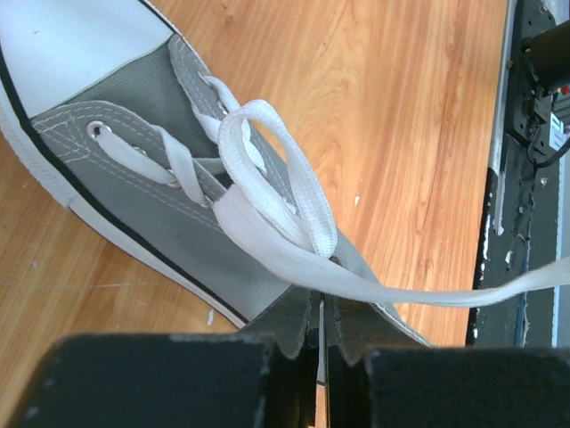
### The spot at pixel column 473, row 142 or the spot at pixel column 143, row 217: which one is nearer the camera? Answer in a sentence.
Of the spot at pixel column 473, row 142 and the spot at pixel column 143, row 217, the one in front from the camera's view is the spot at pixel column 143, row 217.

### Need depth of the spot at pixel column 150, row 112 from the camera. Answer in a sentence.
The distance between the lens and the spot at pixel column 150, row 112 is 6.5 inches.

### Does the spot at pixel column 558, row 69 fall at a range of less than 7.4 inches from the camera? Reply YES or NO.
NO

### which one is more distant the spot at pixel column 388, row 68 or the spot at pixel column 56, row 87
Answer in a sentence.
Of the spot at pixel column 388, row 68 and the spot at pixel column 56, row 87, the one sitting further away is the spot at pixel column 388, row 68.

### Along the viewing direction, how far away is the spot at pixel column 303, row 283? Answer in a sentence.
Relative to the camera, the spot at pixel column 303, row 283 sits at a depth of 4.2 inches.

